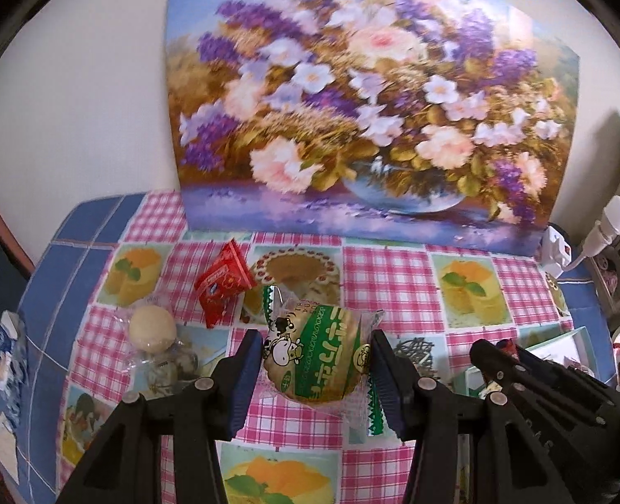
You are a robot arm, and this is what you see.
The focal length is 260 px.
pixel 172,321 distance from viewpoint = 9.8 in
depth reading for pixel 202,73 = 8.9 in
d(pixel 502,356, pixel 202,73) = 15.1 in
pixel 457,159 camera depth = 10.4 in
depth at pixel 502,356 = 4.3 in
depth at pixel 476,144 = 9.8 in
